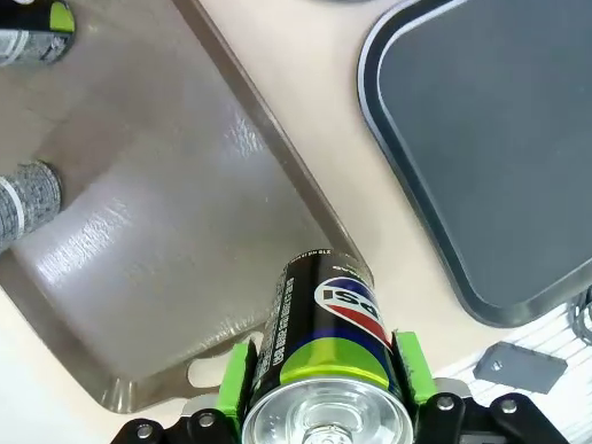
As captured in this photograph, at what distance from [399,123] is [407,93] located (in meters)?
0.021

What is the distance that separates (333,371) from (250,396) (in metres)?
0.027

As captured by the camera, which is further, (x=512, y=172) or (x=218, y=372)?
(x=218, y=372)

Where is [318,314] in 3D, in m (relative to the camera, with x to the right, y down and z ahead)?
(0.007, 0.029, 0.127)

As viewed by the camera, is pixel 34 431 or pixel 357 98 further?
pixel 34 431

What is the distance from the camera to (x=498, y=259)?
0.982 ft

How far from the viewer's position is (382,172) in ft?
0.932

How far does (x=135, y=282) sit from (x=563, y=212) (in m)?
0.352

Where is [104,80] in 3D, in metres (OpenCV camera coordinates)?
(-0.136, -0.103, 0.265)

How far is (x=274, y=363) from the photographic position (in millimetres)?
111

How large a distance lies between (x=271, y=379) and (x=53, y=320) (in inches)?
12.64

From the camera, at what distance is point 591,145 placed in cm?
26.3

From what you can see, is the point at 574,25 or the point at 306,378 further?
the point at 574,25

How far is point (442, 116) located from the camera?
10.44 inches

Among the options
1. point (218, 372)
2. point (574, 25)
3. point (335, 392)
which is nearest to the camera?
point (335, 392)

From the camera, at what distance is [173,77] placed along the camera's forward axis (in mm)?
264

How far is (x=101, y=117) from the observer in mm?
274

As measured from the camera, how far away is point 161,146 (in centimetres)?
28.1

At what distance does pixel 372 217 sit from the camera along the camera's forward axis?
29.5 centimetres

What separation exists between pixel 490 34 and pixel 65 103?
307mm

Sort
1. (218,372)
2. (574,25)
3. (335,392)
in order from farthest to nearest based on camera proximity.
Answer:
(218,372)
(574,25)
(335,392)

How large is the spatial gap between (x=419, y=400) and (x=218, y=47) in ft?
0.793

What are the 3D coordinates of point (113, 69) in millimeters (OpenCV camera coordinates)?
(-129, -110, 262)
